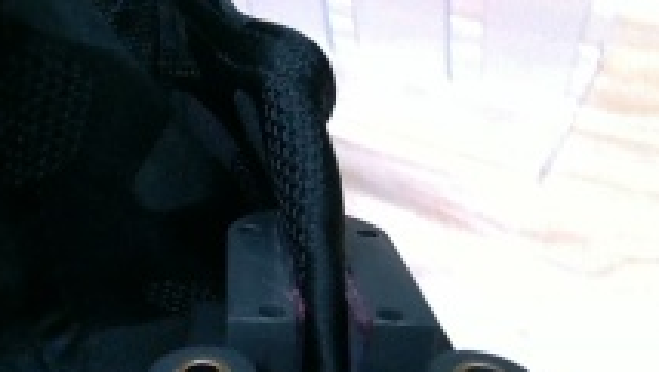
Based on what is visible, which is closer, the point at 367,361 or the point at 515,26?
the point at 367,361

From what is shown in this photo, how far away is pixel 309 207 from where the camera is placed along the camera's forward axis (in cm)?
9.2

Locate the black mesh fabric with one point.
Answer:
(306, 195)

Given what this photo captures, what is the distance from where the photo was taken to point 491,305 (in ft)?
0.618

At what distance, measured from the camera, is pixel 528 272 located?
0.195 meters

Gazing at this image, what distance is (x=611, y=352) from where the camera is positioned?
0.582 ft

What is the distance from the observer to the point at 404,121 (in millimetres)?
237

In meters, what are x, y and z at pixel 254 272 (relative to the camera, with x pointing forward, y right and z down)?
(0.089, -0.010, 0.012)

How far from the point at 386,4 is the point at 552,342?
0.376ft

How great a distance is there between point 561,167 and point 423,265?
0.189ft

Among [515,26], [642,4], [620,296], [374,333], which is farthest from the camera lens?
[642,4]

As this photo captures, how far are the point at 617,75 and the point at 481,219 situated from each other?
82 mm

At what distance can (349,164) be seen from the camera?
227mm

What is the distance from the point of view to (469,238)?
0.204 m

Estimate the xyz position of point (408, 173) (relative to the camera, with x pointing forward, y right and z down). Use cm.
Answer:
(22.2, 2.5, -0.4)

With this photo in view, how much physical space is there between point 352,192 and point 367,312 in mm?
137

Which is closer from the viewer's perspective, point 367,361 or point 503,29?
point 367,361

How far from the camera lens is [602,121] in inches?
9.18
